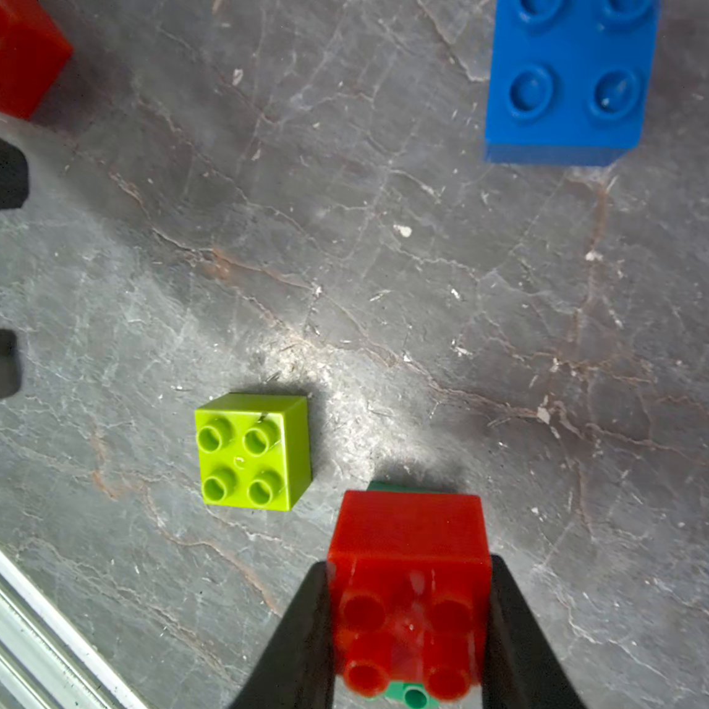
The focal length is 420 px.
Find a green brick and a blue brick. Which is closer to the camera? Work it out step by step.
Green brick: at (253, 428), depth ≈ 12.9 cm
Blue brick: at (575, 50), depth ≈ 8.2 cm
Compare the depths: 8.2 < 12.9
Closer: blue brick
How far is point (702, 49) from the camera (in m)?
0.111
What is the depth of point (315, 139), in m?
0.133
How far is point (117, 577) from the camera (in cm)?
17.8
